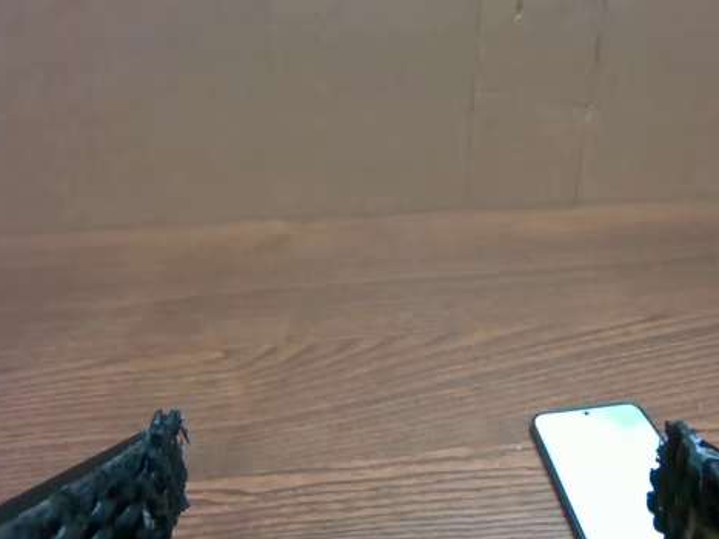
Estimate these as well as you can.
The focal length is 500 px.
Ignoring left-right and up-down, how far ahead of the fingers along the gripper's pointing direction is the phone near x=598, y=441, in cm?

16cm

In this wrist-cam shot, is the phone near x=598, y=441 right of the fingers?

yes

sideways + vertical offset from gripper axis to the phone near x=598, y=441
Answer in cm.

right 11cm, down 15cm

